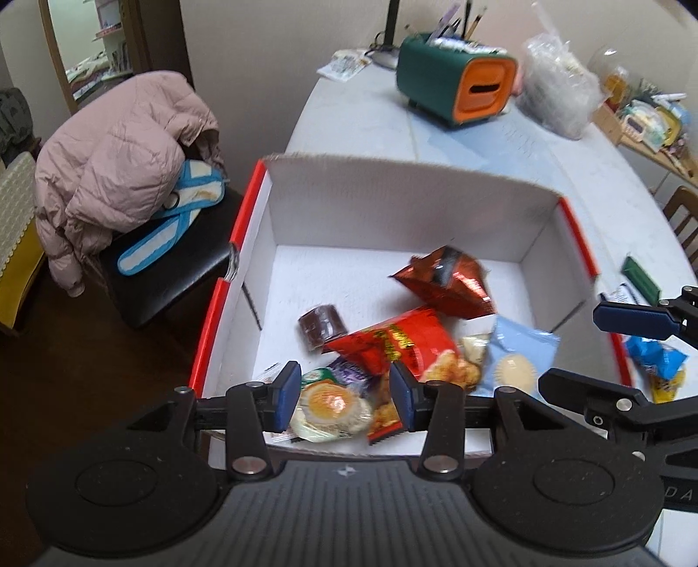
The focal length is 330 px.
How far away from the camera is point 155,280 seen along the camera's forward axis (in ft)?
2.133

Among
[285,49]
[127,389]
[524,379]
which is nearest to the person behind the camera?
[524,379]

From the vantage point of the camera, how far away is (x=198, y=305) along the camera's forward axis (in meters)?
1.017

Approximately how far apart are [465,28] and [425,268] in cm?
49.7

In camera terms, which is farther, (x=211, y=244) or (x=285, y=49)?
(x=285, y=49)

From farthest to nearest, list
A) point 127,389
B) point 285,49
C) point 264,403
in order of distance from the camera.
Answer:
point 127,389
point 285,49
point 264,403

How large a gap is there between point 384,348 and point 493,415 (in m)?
0.128

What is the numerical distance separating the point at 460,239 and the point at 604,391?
0.769ft

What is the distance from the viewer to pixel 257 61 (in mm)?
806

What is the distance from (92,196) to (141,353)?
627 millimetres

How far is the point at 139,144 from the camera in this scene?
56.7 centimetres

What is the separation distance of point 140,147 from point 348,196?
587 mm

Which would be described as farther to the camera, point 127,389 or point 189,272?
point 127,389

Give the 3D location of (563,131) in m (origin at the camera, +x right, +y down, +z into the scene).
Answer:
(0.472, -0.345, 0.528)

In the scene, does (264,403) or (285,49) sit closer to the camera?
(264,403)

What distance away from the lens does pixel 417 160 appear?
42.8cm

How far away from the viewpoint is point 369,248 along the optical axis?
328mm

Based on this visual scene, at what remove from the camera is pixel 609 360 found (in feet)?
0.571

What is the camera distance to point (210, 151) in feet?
2.810

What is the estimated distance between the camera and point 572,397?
4.45 inches

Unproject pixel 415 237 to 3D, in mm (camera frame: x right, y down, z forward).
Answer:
(68, -52, 312)

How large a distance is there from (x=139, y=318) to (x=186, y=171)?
16.65 inches

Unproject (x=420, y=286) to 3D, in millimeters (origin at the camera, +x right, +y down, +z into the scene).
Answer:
(59, -3, 252)
